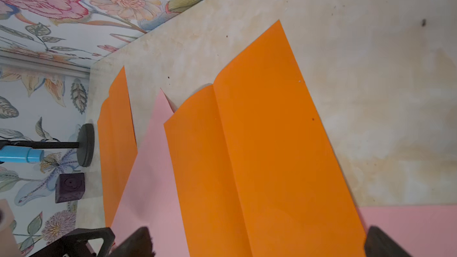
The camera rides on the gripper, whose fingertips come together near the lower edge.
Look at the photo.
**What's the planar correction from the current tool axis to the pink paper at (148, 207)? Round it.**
Move the gripper 7 inches left and 7 inches down.

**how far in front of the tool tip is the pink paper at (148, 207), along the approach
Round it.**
Roughly 7 inches.

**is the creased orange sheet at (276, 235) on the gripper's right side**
yes

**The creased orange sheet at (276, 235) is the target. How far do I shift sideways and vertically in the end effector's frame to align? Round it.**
1 inch right; 3 inches down.

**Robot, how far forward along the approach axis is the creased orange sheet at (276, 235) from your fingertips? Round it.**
2 inches.

